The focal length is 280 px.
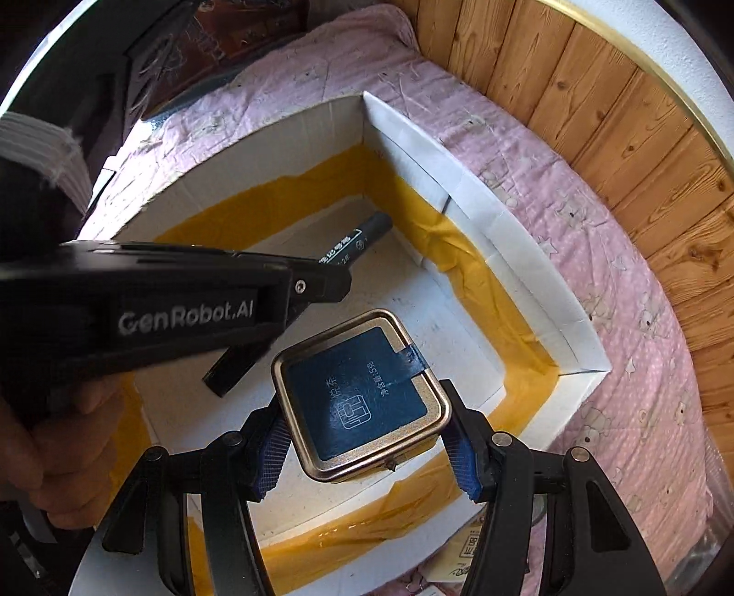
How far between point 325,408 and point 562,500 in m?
0.075

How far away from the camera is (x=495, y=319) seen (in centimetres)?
17.4

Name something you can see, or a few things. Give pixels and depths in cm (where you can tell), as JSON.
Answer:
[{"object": "paper label", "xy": [464, 550]}, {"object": "dark blue lid", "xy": [363, 399], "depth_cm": 8.0}, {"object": "box", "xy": [505, 257], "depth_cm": 13.2}]

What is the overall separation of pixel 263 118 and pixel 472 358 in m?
0.390

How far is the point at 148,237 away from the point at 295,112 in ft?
0.401

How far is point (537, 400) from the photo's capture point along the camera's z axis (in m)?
0.136

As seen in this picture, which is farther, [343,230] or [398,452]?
[343,230]

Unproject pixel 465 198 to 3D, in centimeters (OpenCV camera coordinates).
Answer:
(5.3, -6.1, 13.7)

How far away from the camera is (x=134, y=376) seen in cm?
20.4

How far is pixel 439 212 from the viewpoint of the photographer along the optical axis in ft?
0.547

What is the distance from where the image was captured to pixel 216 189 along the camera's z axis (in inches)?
5.93

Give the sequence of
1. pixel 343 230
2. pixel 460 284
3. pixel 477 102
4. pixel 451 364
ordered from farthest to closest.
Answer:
pixel 477 102 > pixel 343 230 > pixel 451 364 > pixel 460 284

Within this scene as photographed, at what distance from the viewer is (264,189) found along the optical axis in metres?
0.178

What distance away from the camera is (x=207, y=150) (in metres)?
0.288

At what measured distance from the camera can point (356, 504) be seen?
0.610 ft

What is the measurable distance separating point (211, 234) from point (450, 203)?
165mm

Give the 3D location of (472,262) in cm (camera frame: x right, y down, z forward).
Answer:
(6.6, -3.1, 16.6)

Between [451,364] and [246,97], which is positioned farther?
[246,97]
